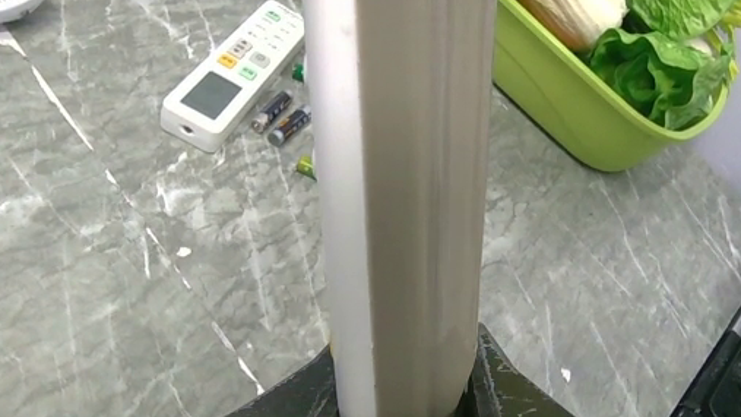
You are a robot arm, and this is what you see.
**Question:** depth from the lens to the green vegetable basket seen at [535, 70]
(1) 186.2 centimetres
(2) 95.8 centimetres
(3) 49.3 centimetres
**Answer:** 3

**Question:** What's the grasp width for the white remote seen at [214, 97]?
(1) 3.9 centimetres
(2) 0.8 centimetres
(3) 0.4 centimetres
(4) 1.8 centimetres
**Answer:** 1

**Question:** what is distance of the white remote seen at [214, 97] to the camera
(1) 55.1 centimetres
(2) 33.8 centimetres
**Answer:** 2

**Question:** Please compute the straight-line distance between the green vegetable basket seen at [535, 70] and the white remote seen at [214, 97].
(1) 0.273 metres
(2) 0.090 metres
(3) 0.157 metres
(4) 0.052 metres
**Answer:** 1

